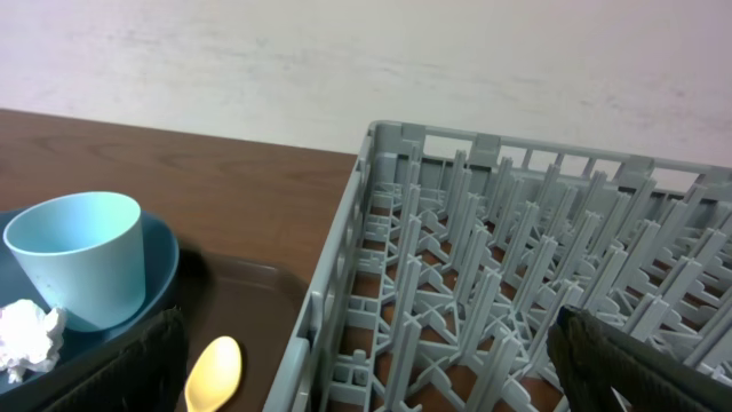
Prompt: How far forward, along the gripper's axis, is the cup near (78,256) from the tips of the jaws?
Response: Along the gripper's pointing direction, the cup near (78,256) lies ahead of the fingertips by 11.8 centimetres.

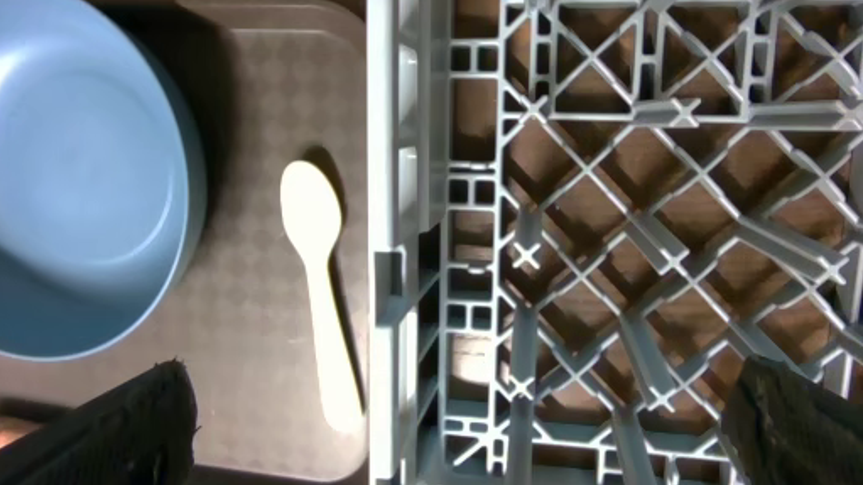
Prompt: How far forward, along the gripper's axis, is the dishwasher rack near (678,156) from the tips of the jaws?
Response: Along the gripper's pointing direction, the dishwasher rack near (678,156) lies ahead of the fingertips by 17.7 centimetres.

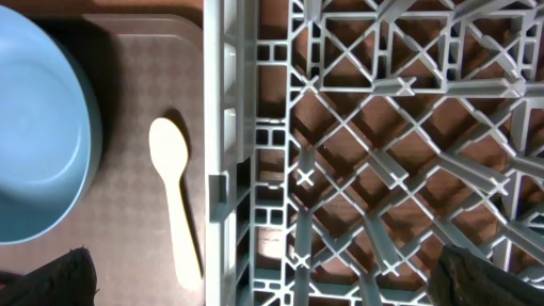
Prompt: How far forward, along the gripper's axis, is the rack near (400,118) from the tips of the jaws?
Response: Along the gripper's pointing direction, the rack near (400,118) lies ahead of the fingertips by 18.9 centimetres.

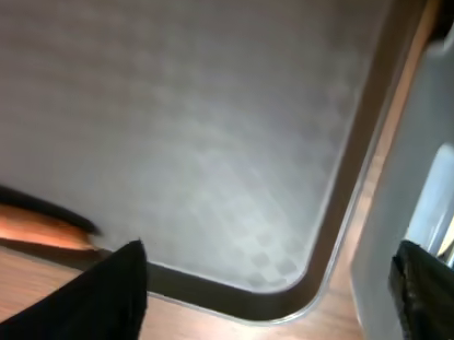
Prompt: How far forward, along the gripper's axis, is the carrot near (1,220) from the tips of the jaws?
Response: Along the gripper's pointing direction, the carrot near (1,220) lies ahead of the fingertips by 12.3 centimetres.

